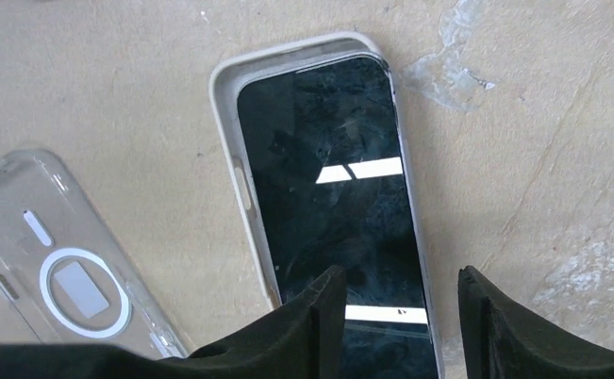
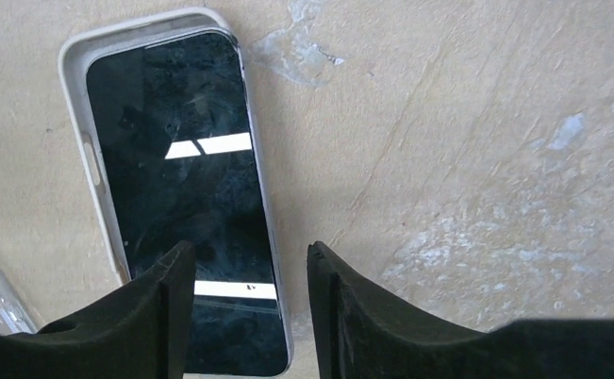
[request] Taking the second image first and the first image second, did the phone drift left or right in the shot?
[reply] right
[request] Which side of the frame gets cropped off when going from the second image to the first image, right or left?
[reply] right
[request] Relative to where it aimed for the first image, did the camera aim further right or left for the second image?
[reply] right
